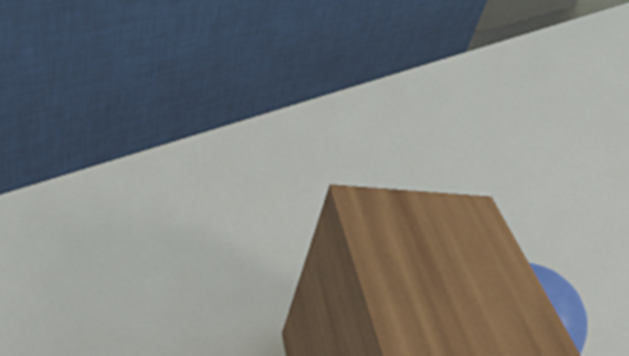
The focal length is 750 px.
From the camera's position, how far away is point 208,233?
299 mm

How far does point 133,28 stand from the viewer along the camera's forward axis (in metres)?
0.730

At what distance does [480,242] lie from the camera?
0.221 m

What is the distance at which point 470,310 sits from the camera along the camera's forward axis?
196 millimetres

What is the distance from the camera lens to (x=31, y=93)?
2.242ft

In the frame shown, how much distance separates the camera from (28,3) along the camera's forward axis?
2.070ft

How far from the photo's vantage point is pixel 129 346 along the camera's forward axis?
24.3 cm
